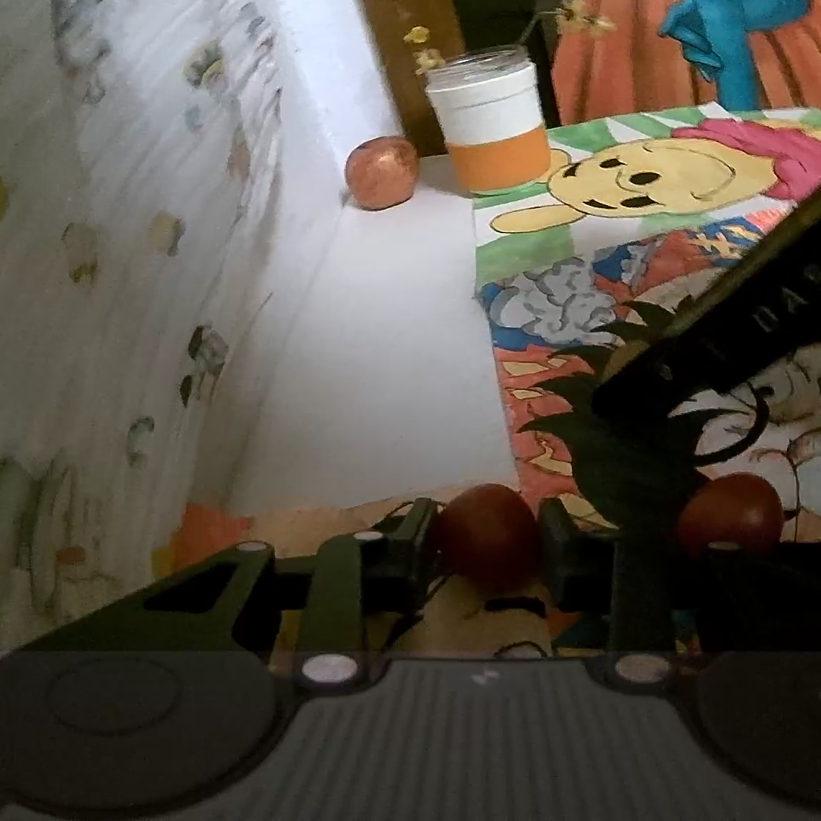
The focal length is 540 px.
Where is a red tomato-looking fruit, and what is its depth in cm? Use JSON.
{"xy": [487, 537], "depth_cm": 15.0}
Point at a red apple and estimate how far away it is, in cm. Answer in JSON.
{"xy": [383, 166], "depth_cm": 40.4}
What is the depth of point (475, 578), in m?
0.153
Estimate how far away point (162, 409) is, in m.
0.165
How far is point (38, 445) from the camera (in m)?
0.101
